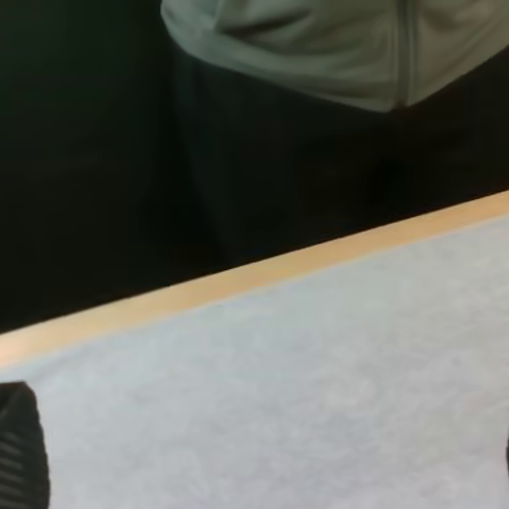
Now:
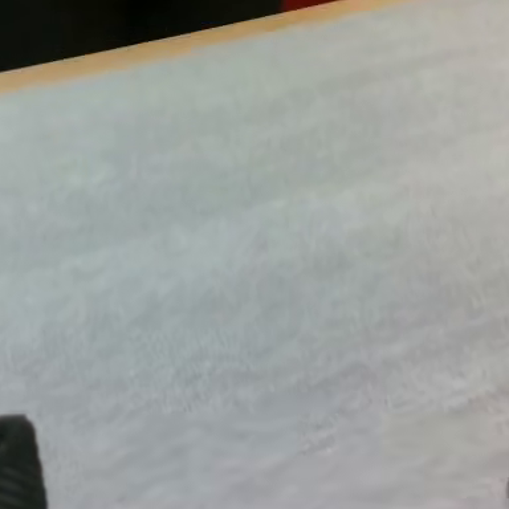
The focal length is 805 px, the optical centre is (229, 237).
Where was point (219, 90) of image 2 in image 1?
[482, 292]
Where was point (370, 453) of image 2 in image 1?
out of view
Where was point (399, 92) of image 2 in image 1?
out of view
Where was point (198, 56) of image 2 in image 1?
[454, 246]
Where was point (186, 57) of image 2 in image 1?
[441, 248]
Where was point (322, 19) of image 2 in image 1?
out of view
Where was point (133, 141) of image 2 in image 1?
[396, 355]
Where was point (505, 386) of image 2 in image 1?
out of view
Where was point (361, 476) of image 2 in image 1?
out of view
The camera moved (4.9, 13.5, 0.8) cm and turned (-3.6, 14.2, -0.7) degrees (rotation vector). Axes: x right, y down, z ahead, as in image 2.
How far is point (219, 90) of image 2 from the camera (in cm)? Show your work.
Match in image 1: (482, 292)
Lens distortion: small
Corrected for the turn = (482, 292) rotated by (3.6, -14.2, 0.7) degrees = (274, 242)
Disparity in y = 242 - 90 = 152 px
Pixels from centre = 242 - 237 = 5 px
Depth = (focal length × move down - pixels from centre × move ahead) / disparity = (805 × 13.5 - 5 × 0.8) / 152 = (10867.5 - 4) / 152 = 10863.5 / 152 = 71.5 cm
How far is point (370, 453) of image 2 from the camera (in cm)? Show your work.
Match in image 1: out of view, so can't triangulate
Depth by eye ≈ 41.2 cm
